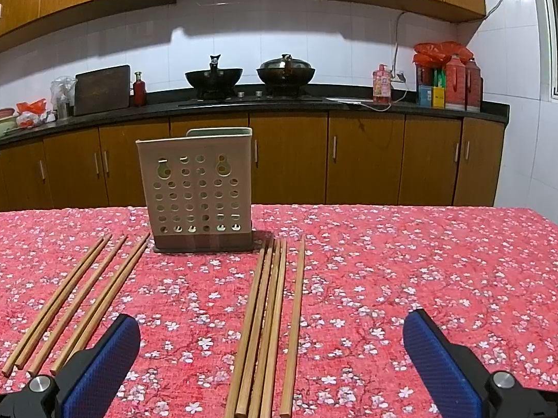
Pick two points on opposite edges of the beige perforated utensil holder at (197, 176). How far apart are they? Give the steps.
Physical size ~ 12.7 cm
Edges: (144, 191), (250, 188)
Apparent size = sqrt((250 - 144)**2 + (191 - 188)**2) = 106 px
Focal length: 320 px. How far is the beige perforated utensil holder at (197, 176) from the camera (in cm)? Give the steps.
Depth = focal length * physical size / apparent size = 320 * 12.7 / 106 = 38.3 cm
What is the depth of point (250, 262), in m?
0.370
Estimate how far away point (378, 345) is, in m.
0.238
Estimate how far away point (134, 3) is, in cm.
148.4
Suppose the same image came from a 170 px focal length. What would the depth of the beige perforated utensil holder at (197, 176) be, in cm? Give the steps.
Depth = focal length * physical size / apparent size = 170 * 12.7 / 106 = 20.4 cm
